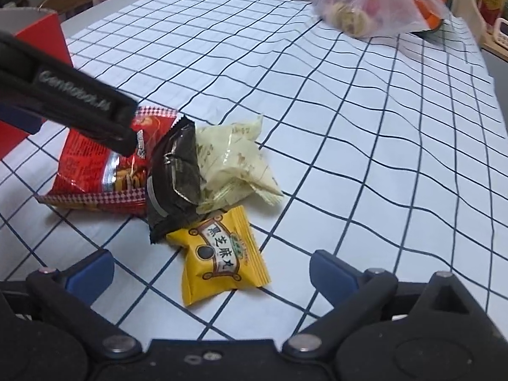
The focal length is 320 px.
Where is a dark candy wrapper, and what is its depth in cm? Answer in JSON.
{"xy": [174, 182], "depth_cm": 19.0}
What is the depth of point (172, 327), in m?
0.175
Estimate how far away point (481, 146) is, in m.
0.263
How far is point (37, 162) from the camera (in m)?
0.274
